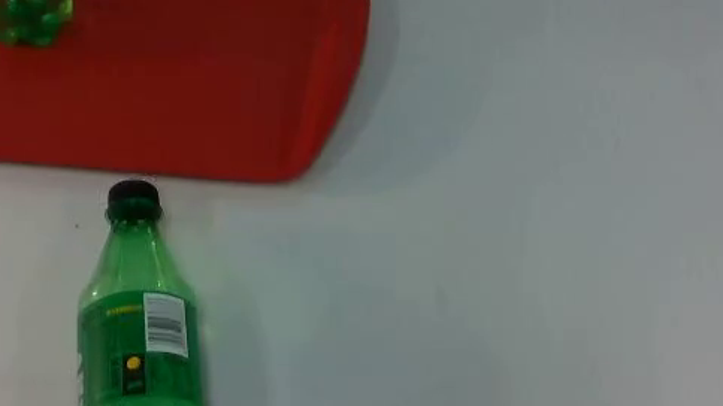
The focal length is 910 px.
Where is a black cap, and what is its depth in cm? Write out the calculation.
Position in the image: (133, 199)
Endpoints: (108, 200), (159, 200)
Apparent size = 159 - 108 = 51 px
Real size ≈ 2.8 cm
Distance = focal length × real size / apparent size = 910 × 2.8 / 51 = 50.0 cm
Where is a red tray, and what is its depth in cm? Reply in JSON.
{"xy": [206, 60], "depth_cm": 62.5}
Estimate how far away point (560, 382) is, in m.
0.495
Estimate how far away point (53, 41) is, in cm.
63.7
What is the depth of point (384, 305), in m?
0.524
